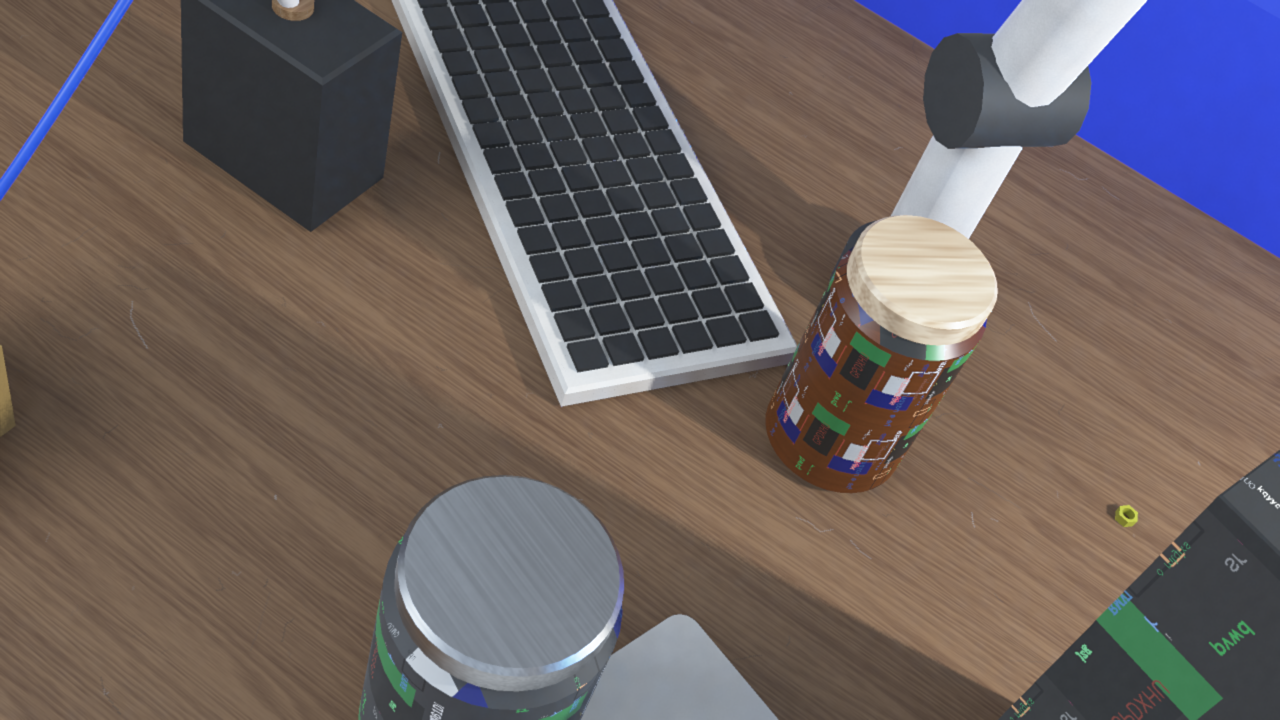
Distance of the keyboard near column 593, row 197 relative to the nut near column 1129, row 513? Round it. 32 centimetres
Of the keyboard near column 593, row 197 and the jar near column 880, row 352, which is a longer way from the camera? The keyboard, by depth.
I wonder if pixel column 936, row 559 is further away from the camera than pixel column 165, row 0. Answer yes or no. No
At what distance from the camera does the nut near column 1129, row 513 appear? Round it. Depth: 75 centimetres.
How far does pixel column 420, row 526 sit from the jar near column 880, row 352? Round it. Around 23 centimetres, point to point.
